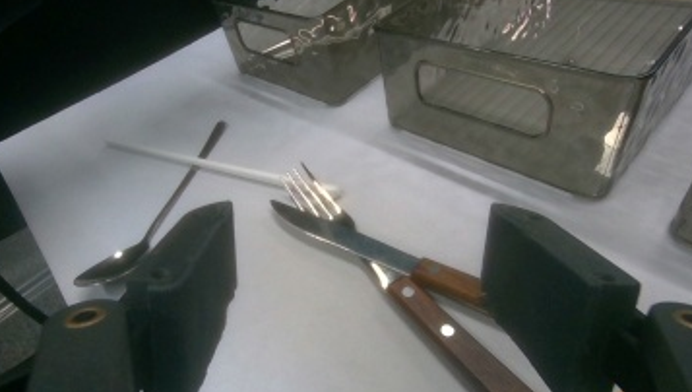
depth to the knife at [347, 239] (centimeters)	24.0
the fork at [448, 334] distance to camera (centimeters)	18.6
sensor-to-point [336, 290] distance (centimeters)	22.5
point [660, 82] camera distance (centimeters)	20.8
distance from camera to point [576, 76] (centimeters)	19.7
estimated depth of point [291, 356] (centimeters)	20.2
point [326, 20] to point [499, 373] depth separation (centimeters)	13.4
